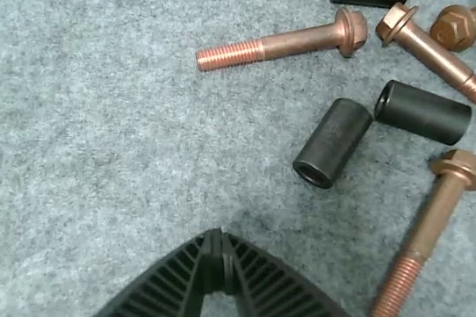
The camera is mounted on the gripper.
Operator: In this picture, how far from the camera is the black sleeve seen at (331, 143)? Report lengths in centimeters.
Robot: ~15 cm
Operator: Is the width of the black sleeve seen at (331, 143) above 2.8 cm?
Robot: no
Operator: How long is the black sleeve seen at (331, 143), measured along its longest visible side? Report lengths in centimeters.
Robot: ~4 cm
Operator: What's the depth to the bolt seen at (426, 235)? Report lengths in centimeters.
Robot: ~15 cm
